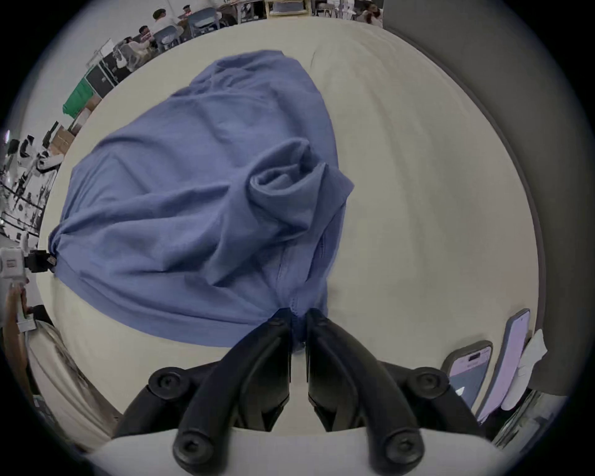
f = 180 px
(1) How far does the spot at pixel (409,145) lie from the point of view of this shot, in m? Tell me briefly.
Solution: 0.151 m.
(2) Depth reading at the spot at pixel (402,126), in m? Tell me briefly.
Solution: Looks like 0.155 m.
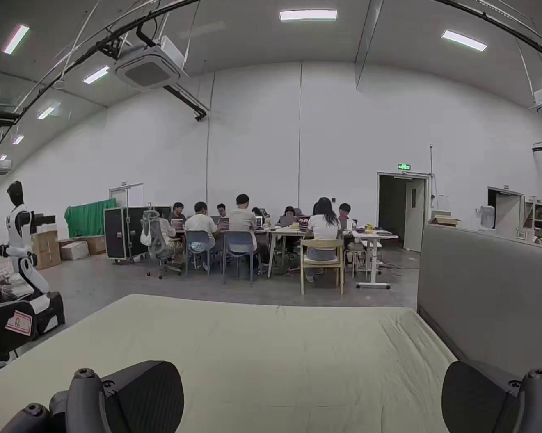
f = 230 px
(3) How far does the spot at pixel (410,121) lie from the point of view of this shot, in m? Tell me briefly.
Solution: 5.398 m.
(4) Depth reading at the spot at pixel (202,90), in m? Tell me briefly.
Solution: Looks like 6.478 m.
